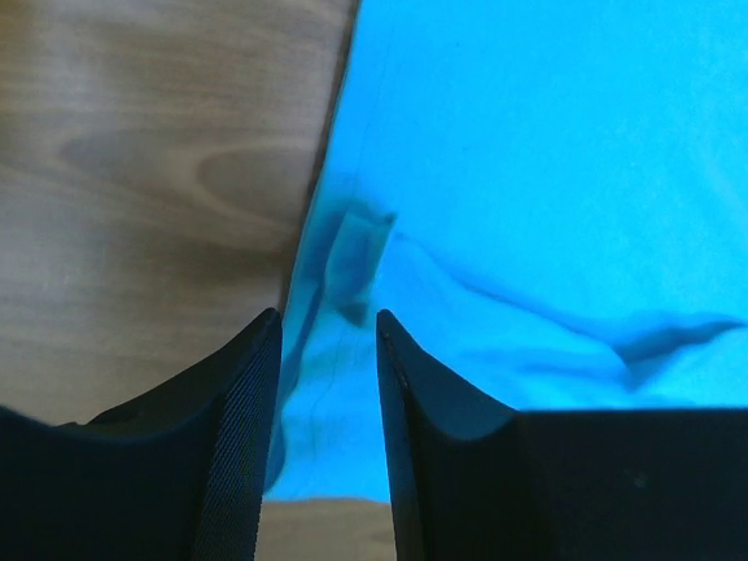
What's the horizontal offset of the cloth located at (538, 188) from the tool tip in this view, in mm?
77 mm right.
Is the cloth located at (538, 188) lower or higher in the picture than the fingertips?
Higher.
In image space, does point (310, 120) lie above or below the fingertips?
Above.
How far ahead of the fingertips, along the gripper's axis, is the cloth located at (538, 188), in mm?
57 mm.
